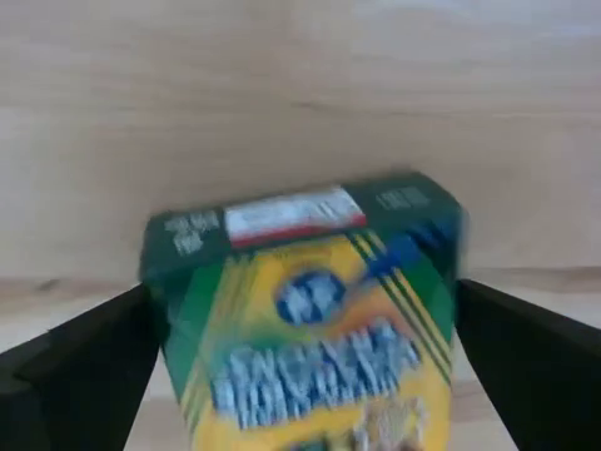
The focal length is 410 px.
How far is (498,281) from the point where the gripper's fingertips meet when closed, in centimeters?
6.9

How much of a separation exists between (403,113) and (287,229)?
4.6 centimetres

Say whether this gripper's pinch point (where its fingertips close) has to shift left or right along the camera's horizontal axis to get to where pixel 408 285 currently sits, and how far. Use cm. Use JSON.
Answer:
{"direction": "right", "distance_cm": 2.1}

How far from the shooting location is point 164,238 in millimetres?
94

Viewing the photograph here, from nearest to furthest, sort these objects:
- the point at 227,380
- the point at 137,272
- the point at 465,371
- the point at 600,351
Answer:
the point at 600,351 < the point at 227,380 < the point at 137,272 < the point at 465,371

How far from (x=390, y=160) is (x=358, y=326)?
47mm

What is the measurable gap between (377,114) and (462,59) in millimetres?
25

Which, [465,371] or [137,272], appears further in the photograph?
[465,371]

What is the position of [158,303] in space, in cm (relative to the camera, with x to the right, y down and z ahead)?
(-3.0, 1.6, 8.3)

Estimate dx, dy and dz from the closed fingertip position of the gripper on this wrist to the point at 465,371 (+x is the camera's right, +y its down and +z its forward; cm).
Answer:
(5.8, 3.4, 4.4)

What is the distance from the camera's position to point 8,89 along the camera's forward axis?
0.290 feet

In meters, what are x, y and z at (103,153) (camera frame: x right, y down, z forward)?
(-0.049, -0.018, 0.098)

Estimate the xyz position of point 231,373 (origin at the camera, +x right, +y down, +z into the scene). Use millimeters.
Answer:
(-16, 33, 90)

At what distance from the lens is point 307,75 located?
0.326 ft

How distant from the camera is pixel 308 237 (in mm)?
86

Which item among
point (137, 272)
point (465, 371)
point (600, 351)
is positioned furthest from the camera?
point (465, 371)

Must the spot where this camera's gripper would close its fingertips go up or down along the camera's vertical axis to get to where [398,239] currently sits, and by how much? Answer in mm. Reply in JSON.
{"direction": "up", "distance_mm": 17}

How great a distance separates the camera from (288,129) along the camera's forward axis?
0.342 feet

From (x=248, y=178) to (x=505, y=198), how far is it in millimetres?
77

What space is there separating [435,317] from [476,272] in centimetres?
4.7

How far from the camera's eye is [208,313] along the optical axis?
0.278 ft

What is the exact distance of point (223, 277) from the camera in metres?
0.083

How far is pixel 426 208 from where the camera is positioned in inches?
3.72

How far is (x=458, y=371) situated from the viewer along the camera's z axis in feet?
0.504

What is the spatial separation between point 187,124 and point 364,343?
6.7 cm

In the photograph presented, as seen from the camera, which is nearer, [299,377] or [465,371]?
[299,377]

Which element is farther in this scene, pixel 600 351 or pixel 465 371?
pixel 465 371
